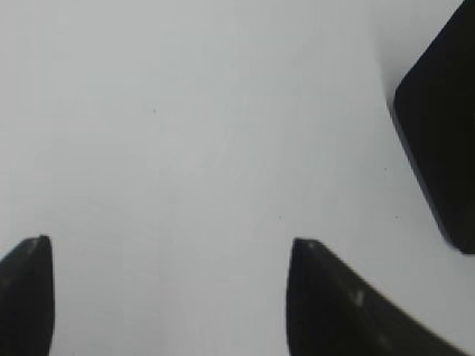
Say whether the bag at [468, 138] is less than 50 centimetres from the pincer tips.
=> yes
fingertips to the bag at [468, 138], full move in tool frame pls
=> right by 19.6 centimetres / down by 6.0 centimetres / forward by 23.4 centimetres
